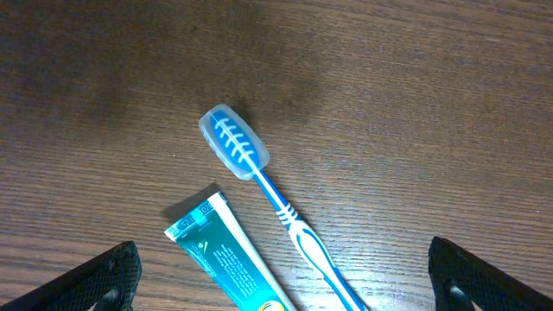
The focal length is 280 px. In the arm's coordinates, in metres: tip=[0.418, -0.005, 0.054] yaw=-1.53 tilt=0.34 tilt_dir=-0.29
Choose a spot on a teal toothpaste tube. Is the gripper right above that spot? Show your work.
Teal toothpaste tube: at (208, 233)
Where the gripper would land: (261, 205)
Error right in the image ≈ -0.028 m
Error up in the image ≈ -0.012 m
Image right, in the arm's axes = (cos(yaw), sin(yaw)) = (cos(-1.53), sin(-1.53)) = (0.041, -0.999)
Image up, in the arm's axes = (-sin(yaw), cos(yaw)) = (0.999, 0.041)
Move = error right × image right + error up × image up = -0.028 × (0.041, -0.999) + (-0.012) × (0.999, 0.041) = (-0.013, 0.027) m
Goal = tip + move = (0.418, -0.005) + (-0.013, 0.027) = (0.405, 0.022) m
Distance to move = √((-0.013)² + 0.027²) = 0.030 m
Lined up (within 0.02 m)? 0.030 ≥ 0.02, so no
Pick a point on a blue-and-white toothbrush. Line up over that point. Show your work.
Blue-and-white toothbrush: at (238, 148)
Where the gripper would land: (261, 205)
Error right in the image ≈ -0.012 m
Error up in the image ≈ 0.034 m
Image right, in the arm's axes = (cos(yaw), sin(yaw)) = (cos(-1.53), sin(-1.53)) = (0.041, -0.999)
Image up, in the arm's axes = (-sin(yaw), cos(yaw)) = (0.999, 0.041)
Move = error right × image right + error up × image up = -0.012 × (0.041, -0.999) + 0.034 × (0.999, 0.041) = (0.033, 0.013) m
Goal = tip + move = (0.418, -0.005) + (0.033, 0.013) = (0.451, 0.008) m
Distance to move = √(0.033² + 0.013²) = 0.035 m
Lined up before the move (within 0.02 m)? 0.035 ≥ 0.02, so no
